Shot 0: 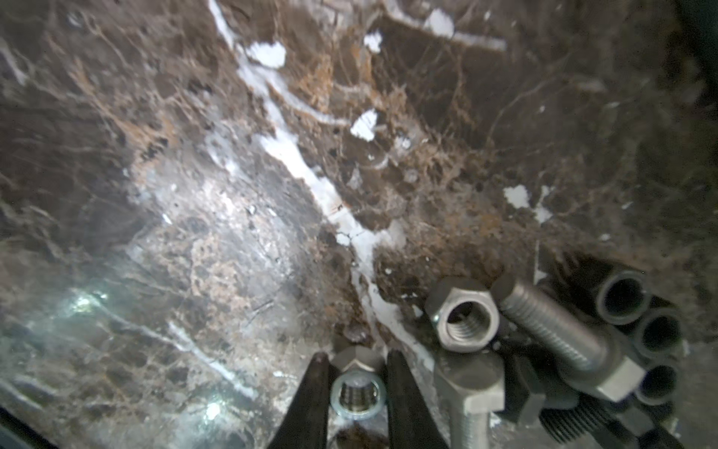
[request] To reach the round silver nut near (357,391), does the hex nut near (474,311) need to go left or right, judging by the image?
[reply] Left.
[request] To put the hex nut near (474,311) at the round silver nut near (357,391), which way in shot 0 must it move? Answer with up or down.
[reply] Down.
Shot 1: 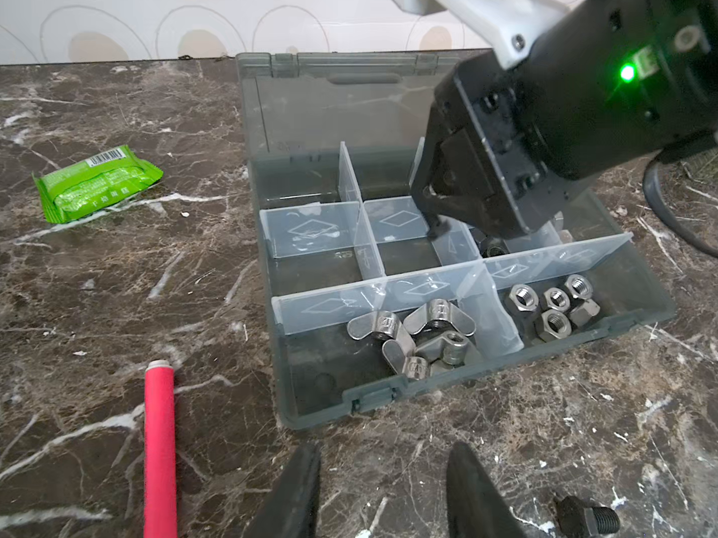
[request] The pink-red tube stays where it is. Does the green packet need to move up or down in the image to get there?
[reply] Down.
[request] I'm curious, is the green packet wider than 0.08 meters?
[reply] No.
